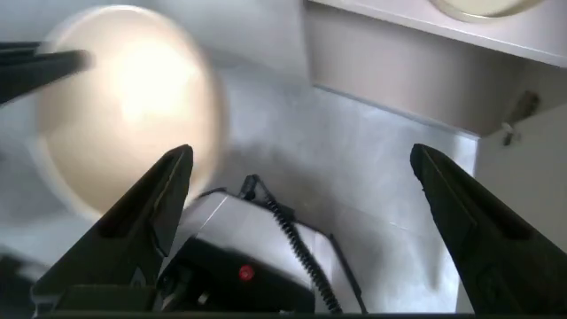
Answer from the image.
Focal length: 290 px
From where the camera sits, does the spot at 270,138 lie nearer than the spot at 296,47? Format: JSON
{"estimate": false}

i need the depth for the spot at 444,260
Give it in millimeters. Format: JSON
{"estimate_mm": 708}

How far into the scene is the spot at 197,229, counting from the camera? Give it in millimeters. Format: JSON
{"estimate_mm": 552}

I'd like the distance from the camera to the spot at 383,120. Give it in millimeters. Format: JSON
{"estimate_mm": 775}

